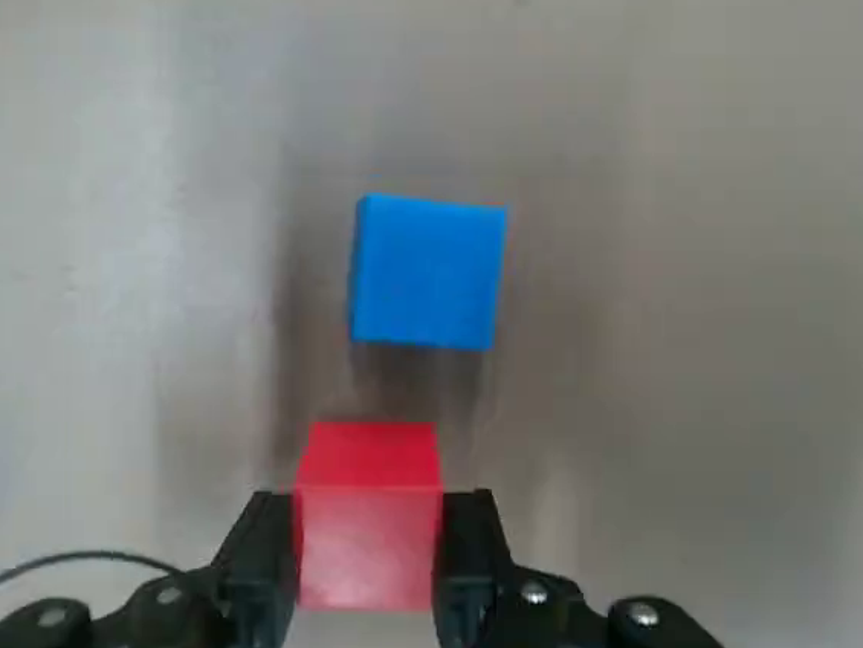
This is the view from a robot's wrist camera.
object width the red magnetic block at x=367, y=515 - 3 cm
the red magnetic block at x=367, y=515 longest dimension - 5 cm
